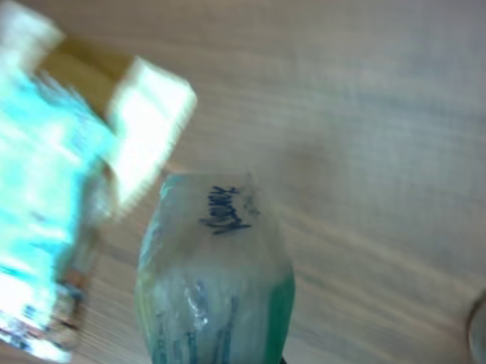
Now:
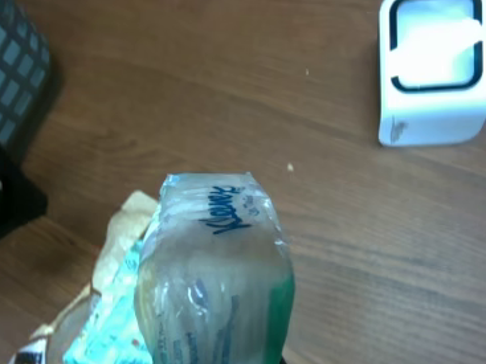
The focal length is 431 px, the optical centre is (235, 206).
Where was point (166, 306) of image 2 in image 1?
moved
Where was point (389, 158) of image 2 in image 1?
out of view
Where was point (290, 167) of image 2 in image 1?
out of view
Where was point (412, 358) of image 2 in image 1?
[408, 195]
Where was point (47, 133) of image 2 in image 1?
out of view
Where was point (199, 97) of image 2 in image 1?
out of view
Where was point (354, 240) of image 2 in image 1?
[328, 41]
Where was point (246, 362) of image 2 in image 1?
moved
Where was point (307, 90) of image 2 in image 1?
out of view
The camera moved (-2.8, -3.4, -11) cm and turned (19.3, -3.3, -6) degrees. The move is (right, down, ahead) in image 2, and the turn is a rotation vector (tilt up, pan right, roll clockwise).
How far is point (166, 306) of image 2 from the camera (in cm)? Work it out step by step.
In image 1: it moved, so can't triangulate
Estimated depth ≈ 6.7 cm
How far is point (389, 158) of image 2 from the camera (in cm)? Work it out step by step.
In image 1: out of view, so can't triangulate
Estimated depth ≈ 41.7 cm
